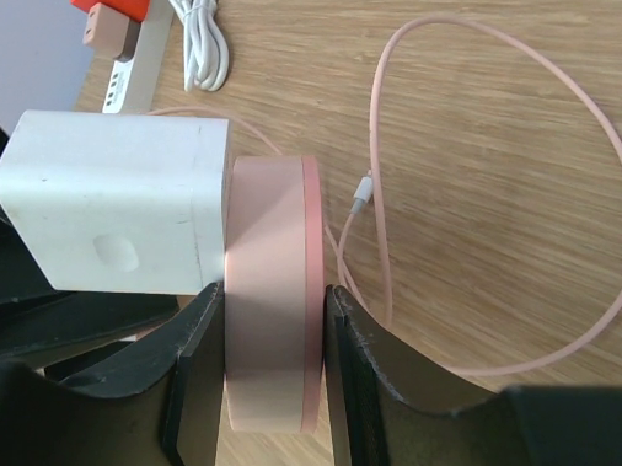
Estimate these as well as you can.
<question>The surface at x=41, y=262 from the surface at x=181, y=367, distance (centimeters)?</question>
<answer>Just about 7.6 centimeters.</answer>
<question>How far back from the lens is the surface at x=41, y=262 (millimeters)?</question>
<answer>Approximately 132 millimeters.</answer>
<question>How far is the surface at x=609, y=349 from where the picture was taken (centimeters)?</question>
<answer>The camera is 18.8 centimeters from the surface at x=609, y=349.</answer>
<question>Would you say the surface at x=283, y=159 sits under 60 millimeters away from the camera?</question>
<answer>Nope</answer>
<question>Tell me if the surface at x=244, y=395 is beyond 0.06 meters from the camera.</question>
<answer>Yep</answer>
